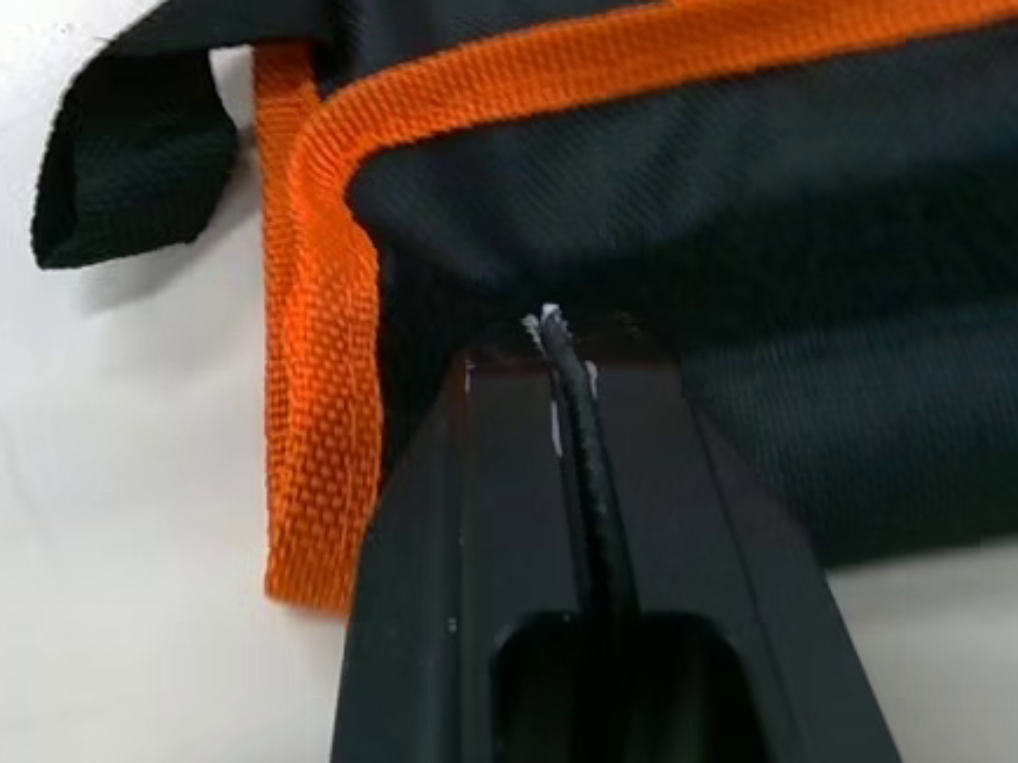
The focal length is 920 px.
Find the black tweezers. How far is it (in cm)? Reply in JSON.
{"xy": [588, 607], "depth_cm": 6.0}
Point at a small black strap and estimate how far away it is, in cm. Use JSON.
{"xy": [141, 150], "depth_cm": 11.7}
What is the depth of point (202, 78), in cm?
12.3
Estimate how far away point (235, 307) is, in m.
0.122
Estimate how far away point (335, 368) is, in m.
0.099
